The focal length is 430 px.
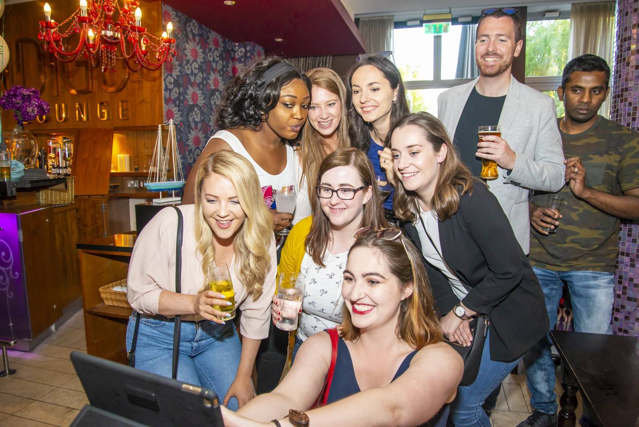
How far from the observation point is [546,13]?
7227 millimetres

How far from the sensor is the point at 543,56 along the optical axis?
741cm

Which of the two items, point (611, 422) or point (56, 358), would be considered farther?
point (56, 358)

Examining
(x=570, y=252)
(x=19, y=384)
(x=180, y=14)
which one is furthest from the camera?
(x=180, y=14)

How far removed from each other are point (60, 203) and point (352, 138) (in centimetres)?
305

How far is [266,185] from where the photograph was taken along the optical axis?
2.40m

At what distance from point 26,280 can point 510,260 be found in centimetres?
362

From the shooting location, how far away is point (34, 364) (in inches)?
134

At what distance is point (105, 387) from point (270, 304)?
1083 mm

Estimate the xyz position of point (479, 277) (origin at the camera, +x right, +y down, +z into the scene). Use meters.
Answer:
(0.64, 0.25, 1.73)

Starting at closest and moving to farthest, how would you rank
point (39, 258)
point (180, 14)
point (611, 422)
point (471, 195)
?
1. point (611, 422)
2. point (471, 195)
3. point (39, 258)
4. point (180, 14)

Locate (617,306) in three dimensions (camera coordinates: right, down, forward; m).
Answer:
(1.97, 0.62, 2.86)

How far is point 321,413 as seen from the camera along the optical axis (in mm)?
1168

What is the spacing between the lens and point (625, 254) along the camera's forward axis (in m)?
2.78

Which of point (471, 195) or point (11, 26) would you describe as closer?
point (471, 195)

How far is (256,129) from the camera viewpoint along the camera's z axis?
2.43 metres

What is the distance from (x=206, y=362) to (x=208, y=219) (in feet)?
2.24

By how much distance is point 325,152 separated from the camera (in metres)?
2.55

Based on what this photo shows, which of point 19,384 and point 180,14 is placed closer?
point 19,384

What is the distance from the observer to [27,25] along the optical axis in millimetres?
6156

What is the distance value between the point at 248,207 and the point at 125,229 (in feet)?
15.4

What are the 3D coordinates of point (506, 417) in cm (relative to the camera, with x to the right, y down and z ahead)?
(122, 132, 282)

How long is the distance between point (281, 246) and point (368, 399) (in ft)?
4.47
